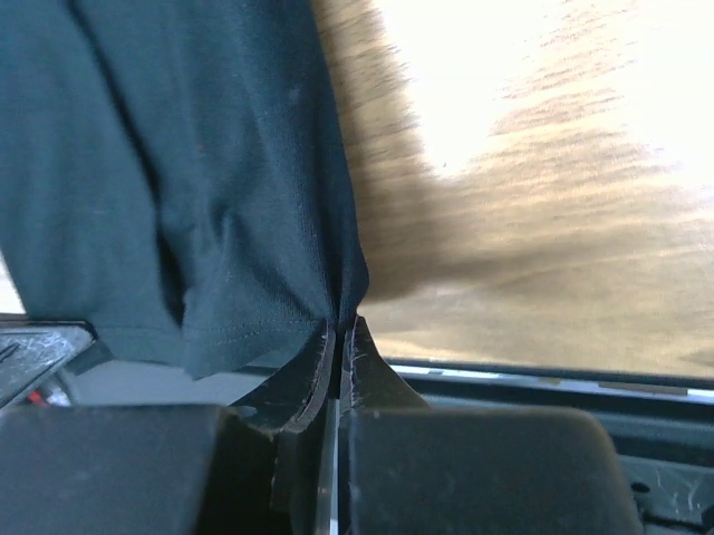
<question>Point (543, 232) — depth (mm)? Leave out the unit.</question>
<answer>135</answer>
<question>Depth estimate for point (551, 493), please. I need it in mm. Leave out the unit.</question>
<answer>30</answer>
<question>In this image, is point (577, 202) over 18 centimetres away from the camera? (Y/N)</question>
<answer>N</answer>
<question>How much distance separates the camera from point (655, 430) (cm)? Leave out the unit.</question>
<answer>15.7</answer>
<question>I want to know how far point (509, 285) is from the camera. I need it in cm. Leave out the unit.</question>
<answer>14.9</answer>
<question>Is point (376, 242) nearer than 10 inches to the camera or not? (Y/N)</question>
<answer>Y</answer>
